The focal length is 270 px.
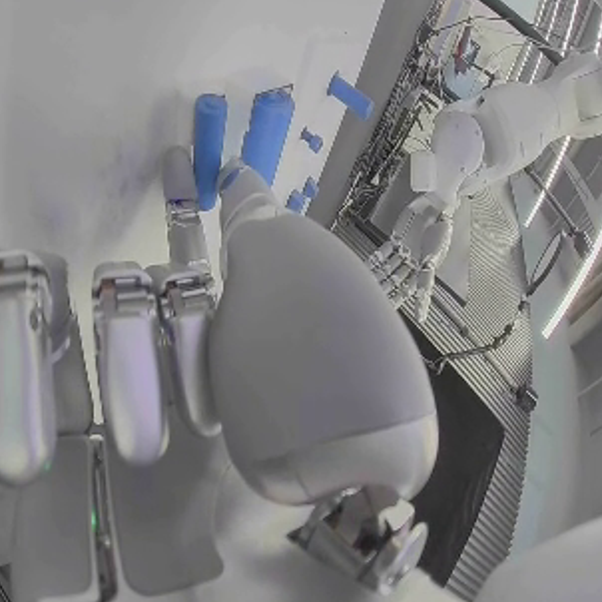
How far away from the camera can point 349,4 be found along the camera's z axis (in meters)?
0.172

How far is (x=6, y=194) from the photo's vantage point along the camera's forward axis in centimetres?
5.2

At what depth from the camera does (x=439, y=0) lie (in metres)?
0.483

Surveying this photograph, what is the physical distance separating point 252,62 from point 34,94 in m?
0.114

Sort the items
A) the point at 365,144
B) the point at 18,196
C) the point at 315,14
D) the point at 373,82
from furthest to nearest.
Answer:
the point at 365,144 > the point at 373,82 > the point at 315,14 > the point at 18,196

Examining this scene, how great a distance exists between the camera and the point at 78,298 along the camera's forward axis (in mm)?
112

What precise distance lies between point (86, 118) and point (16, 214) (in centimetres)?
4.1

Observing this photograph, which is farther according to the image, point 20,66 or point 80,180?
point 80,180

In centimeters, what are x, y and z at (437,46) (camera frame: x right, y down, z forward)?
(48.5, -61.4, 66.3)

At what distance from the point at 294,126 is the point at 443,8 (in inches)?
32.91

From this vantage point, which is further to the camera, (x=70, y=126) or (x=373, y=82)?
(x=373, y=82)

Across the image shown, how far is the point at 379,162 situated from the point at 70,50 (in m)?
0.885

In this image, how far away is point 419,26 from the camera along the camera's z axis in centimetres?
46.8

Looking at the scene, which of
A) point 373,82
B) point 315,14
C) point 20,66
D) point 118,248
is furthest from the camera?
point 373,82

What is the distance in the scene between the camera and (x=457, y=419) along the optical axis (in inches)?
48.77

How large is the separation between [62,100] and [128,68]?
0.027 m

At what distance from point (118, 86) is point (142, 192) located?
1.94 inches

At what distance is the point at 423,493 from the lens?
109.8 cm

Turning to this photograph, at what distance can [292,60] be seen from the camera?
0.500 feet

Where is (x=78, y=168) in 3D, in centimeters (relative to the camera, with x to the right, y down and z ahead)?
(-8.6, -3.8, 7.4)

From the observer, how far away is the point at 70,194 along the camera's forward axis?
7.7 cm

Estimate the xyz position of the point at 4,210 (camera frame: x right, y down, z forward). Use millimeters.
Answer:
(-103, -20, 54)

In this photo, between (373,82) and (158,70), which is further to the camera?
(373,82)
